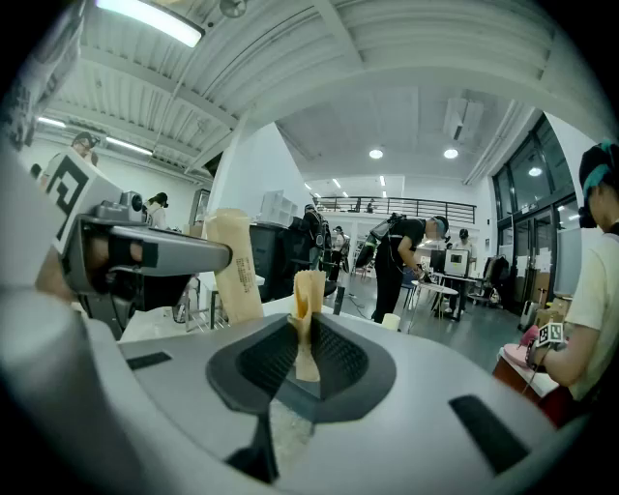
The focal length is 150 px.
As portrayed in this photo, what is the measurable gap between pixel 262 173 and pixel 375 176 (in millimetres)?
5661

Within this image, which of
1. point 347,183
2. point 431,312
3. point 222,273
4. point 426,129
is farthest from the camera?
point 347,183

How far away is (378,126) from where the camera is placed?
4.231 m

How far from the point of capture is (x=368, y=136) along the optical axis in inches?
191.57

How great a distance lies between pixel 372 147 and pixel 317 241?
5886 mm

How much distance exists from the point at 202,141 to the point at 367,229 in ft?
21.030

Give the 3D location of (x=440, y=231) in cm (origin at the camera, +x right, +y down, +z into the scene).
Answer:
(133.0, -11.0, 117.7)

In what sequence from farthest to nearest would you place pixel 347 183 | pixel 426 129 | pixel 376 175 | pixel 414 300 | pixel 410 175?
pixel 347 183 → pixel 376 175 → pixel 410 175 → pixel 426 129 → pixel 414 300

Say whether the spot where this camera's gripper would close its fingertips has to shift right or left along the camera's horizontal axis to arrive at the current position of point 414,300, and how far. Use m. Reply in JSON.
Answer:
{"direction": "right", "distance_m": 2.544}

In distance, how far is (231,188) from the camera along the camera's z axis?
1.568 meters

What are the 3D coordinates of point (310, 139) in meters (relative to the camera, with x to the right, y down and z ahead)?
(0.074, -4.748, 5.898)

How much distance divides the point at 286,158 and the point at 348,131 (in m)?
3.389

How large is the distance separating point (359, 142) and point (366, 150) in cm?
51.5

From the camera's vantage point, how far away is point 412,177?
546.2cm

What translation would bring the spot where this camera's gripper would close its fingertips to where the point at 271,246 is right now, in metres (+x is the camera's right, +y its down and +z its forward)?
(-0.436, -0.010, 1.553)

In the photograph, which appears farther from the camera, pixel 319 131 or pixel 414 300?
pixel 319 131

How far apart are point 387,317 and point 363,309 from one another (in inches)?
69.50

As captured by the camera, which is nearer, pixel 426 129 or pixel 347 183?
pixel 426 129

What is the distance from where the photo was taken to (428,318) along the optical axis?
183.2 cm

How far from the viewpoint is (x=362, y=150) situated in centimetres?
569.1

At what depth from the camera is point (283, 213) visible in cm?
330.7

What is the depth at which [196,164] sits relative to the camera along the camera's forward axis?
9.145 ft

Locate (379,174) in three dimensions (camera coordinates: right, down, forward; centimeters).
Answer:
(324.5, -314.0, 597.9)

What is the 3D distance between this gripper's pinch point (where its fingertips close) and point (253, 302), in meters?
0.065

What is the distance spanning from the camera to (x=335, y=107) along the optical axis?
3.987 m

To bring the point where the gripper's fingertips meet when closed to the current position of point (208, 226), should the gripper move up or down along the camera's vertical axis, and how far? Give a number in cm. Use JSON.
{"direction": "up", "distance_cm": 6.9}

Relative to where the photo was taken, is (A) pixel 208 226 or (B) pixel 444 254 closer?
(A) pixel 208 226
